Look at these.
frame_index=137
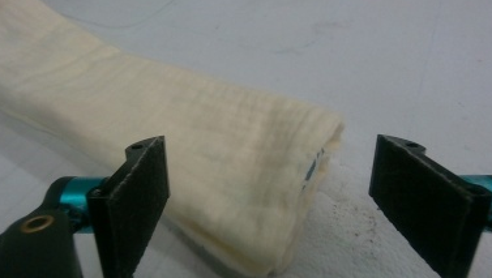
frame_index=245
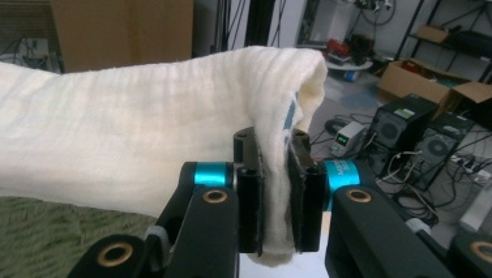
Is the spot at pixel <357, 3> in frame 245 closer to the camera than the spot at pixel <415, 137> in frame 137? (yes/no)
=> No.
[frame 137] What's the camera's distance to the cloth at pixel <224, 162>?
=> 4.9 in.
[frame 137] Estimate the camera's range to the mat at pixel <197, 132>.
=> 5.3 in.
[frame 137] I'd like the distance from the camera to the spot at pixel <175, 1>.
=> 9.8 in.
